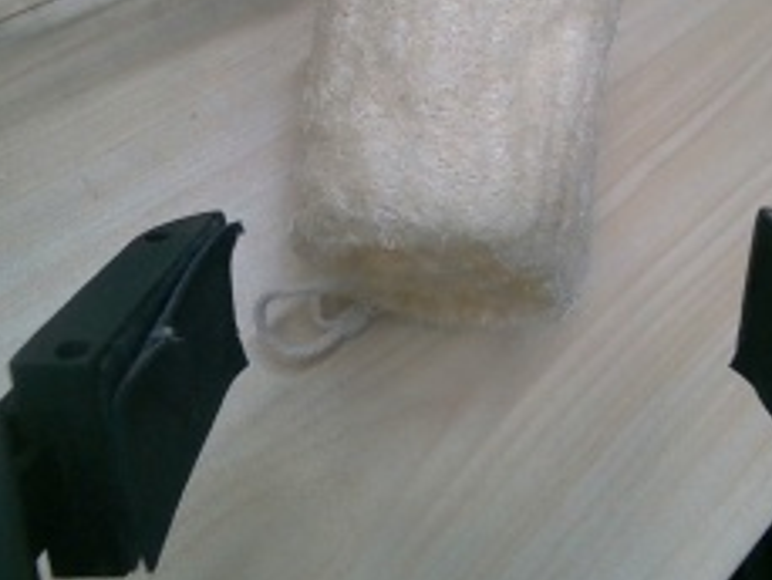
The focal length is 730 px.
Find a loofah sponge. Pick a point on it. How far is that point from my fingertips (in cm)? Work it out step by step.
Where the fingertips would meet: pixel (480, 258), depth ≈ 11.4 cm
Loofah sponge: pixel (456, 89), depth ≈ 12.6 cm
Ahead = object depth - fingertip depth = 12.6 - 11.4 = 1.2 cm
Right of the fingertips ≈ -0.3 cm
Down from the fingertips ≈ -2.8 cm
Straight-line distance = √(ahead² + right² + down²) = √(1.2² + (-0.3)² + (-2.8)²) = 3.1 cm
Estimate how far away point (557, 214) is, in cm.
12.7
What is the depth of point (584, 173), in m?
0.14
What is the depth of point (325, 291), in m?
0.17
